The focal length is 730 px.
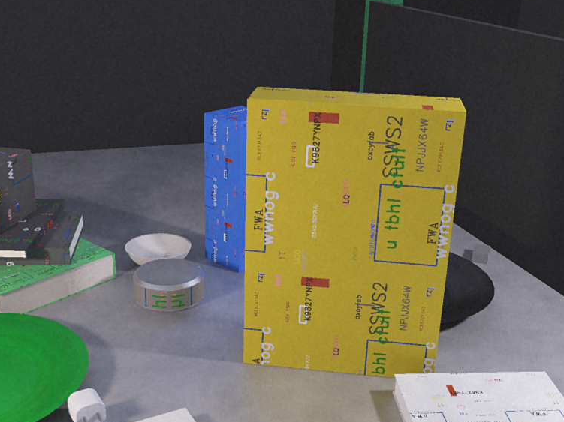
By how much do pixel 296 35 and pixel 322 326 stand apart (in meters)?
0.945

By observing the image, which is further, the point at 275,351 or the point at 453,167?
the point at 275,351

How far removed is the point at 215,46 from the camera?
1.499 metres

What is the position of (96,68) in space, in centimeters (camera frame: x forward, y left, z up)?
(143.6, 36.3, 28.0)

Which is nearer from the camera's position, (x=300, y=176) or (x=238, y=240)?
(x=300, y=176)

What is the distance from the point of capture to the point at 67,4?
4.522 ft

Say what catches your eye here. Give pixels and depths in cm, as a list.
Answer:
- bowl (157, 247): 101.6 cm
- can (168, 285): 85.3 cm
- box (348, 228): 69.9 cm
- block (481, 253): 101.9 cm

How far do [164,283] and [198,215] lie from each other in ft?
1.037

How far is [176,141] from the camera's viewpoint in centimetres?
154.1

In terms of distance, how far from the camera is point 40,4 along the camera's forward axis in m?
1.363

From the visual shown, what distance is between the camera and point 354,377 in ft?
2.456

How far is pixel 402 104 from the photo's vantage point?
663 millimetres

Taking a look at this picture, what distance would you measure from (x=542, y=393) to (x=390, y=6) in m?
1.013

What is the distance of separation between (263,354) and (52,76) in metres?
0.881

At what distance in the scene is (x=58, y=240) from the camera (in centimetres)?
90.7

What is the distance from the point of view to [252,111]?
67.1 cm

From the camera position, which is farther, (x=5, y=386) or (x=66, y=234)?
(x=66, y=234)

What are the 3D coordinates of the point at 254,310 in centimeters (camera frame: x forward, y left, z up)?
(74.3, 2.7, -10.1)
